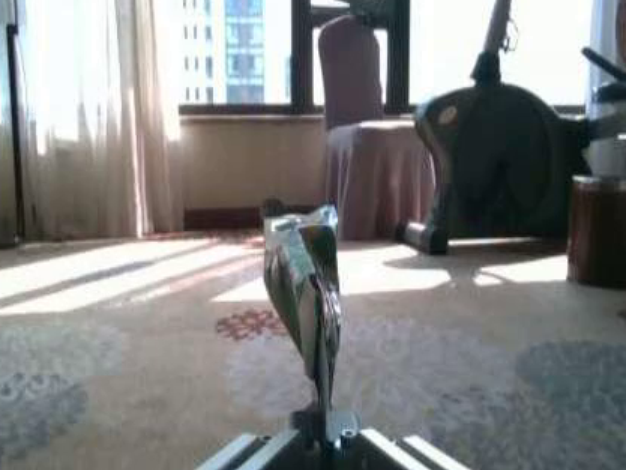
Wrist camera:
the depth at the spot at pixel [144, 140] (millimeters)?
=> 2579 millimeters
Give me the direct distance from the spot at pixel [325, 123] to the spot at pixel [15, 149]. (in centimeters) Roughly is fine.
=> 158 centimeters
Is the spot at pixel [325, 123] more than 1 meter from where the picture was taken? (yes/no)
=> Yes
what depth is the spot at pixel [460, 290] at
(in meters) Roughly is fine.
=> 1.49 meters
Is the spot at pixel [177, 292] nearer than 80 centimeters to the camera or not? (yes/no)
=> No
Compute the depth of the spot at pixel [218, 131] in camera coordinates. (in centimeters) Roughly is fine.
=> 277 centimeters
